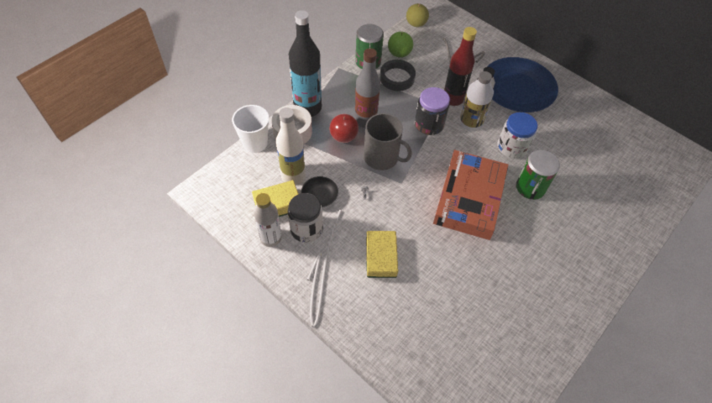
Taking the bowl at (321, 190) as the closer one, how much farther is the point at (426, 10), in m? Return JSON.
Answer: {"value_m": 0.29}
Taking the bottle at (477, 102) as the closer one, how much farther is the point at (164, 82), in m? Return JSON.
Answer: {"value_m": 1.17}
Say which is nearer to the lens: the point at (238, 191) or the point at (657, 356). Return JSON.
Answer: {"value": "point at (238, 191)"}
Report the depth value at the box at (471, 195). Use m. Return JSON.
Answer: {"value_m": 1.30}
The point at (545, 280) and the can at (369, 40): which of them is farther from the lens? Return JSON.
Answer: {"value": "can at (369, 40)"}
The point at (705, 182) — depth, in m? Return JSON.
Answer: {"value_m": 1.39}
